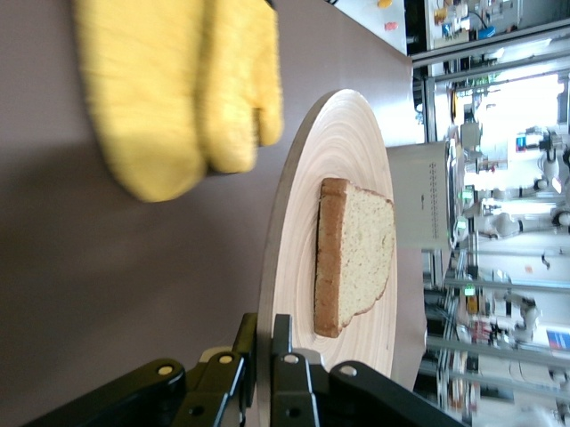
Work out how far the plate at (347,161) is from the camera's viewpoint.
0.259 m
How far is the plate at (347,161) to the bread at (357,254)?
0.070 m
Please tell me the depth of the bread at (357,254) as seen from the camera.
0.247 m
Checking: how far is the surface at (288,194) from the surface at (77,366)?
0.204 m
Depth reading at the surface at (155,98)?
0.283 m
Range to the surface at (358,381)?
0.105 m
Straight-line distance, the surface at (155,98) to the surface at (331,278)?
0.203 m
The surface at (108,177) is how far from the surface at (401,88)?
1.139 m
